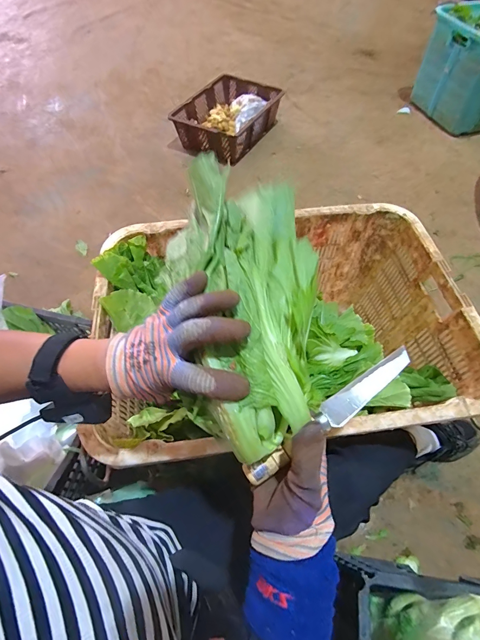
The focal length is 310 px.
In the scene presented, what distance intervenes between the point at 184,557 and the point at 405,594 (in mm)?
296

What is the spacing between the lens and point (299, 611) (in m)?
0.243

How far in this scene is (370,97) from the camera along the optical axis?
5.693ft

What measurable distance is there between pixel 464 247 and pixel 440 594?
1.093 m

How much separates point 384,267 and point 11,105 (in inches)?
79.55

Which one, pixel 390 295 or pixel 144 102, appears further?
pixel 144 102

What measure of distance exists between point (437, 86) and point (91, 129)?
65.36 inches

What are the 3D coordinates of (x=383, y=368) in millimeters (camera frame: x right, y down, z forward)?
(149, 50, 325)

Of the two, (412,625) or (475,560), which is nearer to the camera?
(412,625)

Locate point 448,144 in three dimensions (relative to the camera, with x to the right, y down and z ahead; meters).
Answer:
(0.966, -0.810, 1.454)

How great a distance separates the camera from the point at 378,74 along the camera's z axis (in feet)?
5.967

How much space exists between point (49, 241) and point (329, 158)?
3.969 feet

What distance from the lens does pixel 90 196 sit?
131.4 centimetres

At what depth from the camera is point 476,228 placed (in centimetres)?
117.1

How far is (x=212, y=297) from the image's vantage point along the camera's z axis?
26.5 centimetres

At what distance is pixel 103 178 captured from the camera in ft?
4.710

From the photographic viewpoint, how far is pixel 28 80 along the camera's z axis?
1.882 metres

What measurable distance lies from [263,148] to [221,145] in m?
0.205

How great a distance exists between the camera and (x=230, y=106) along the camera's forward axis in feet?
4.599

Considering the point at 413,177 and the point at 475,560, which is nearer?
the point at 475,560

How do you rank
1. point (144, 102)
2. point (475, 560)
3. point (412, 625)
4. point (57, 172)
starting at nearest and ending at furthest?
point (412, 625)
point (475, 560)
point (57, 172)
point (144, 102)

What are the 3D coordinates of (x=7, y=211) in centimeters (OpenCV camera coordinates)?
(-87.4, -40.6, 118.2)

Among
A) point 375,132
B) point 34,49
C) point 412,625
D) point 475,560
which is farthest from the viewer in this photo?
point 34,49
